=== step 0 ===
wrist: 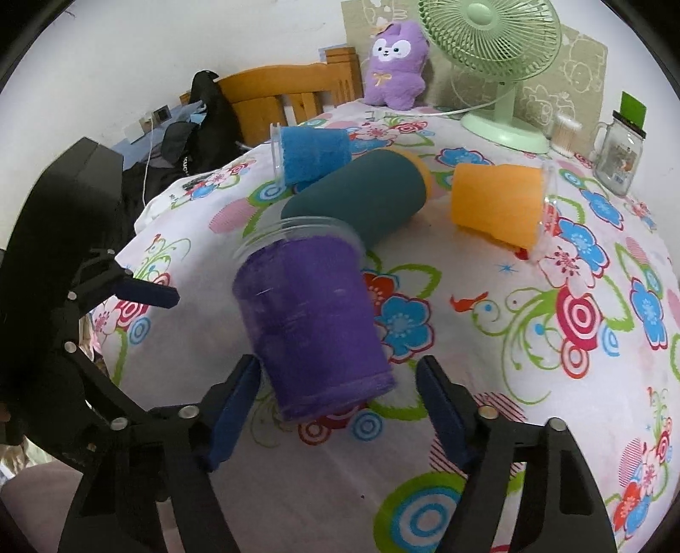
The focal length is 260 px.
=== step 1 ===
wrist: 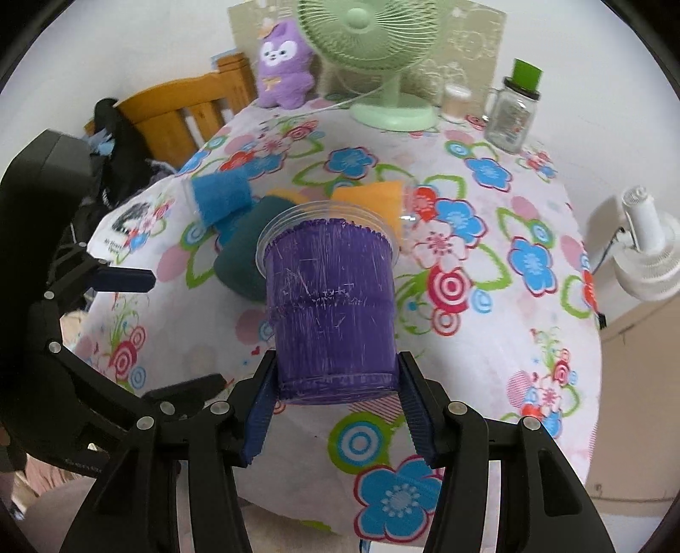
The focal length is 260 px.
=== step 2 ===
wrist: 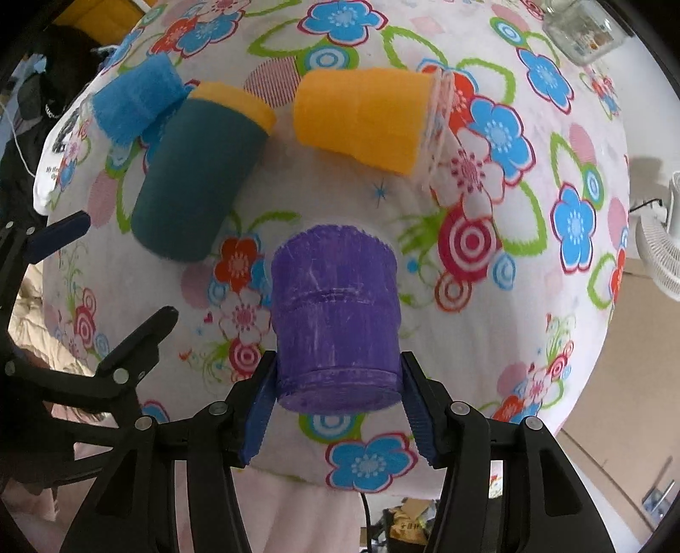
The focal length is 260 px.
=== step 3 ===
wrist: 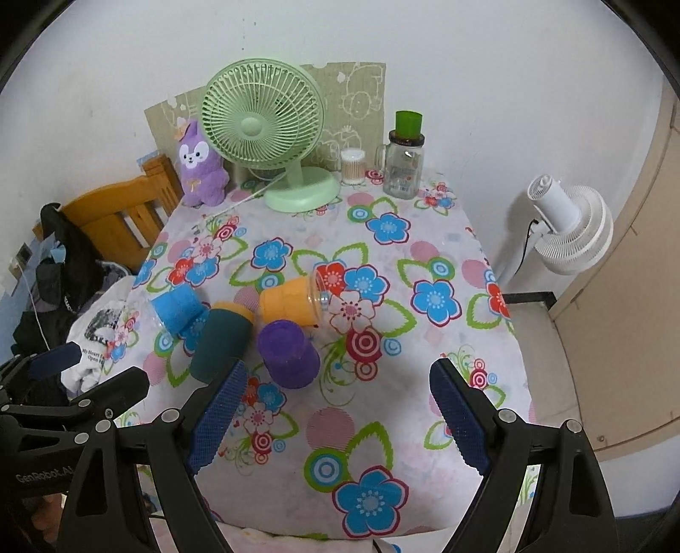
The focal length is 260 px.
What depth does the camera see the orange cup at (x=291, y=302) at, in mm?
approximately 326 mm
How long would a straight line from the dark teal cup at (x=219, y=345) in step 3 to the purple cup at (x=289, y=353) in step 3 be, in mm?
approximately 108 mm
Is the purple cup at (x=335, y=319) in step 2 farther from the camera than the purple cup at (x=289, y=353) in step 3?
no
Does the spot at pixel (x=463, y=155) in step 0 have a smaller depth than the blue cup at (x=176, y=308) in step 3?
yes
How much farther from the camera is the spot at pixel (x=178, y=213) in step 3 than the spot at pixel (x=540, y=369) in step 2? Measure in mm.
388 mm
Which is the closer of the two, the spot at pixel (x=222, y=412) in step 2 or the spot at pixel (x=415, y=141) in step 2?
the spot at pixel (x=222, y=412) in step 2
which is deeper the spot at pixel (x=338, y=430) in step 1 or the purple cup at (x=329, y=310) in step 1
the spot at pixel (x=338, y=430) in step 1
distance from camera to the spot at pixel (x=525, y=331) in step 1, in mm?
approximately 226 mm
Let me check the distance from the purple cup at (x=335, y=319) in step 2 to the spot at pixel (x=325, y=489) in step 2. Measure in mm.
approximately 227 mm
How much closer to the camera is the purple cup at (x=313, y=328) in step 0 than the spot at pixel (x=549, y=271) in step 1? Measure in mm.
151 mm
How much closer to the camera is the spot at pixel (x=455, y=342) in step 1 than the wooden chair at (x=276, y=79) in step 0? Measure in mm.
357 mm
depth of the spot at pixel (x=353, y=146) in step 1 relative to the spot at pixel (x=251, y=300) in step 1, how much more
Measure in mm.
approximately 113 mm
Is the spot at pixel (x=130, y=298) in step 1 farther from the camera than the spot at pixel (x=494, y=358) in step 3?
no
